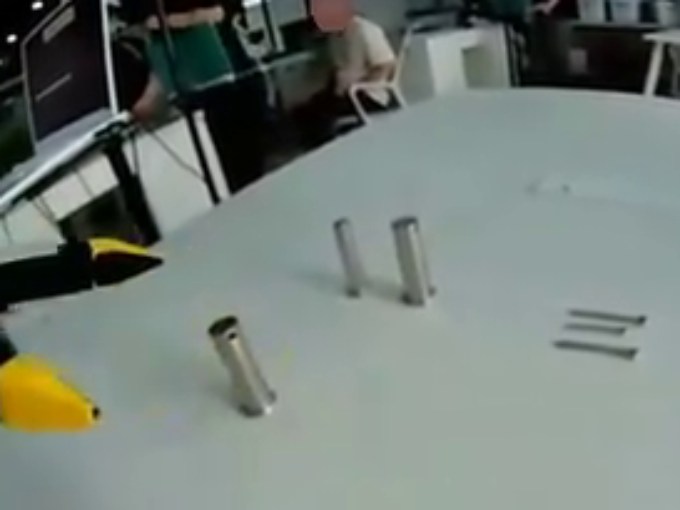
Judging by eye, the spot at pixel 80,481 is 12.3 in from the camera.
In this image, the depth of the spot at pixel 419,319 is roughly 14.7 in.
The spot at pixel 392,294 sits 16.3 in from the camera.
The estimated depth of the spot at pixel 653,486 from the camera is 7.8 in.
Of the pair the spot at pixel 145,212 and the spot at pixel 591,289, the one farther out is the spot at pixel 145,212.
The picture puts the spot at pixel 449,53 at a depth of 140.0 in.
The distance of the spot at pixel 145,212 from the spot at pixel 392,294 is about 29.1 in.
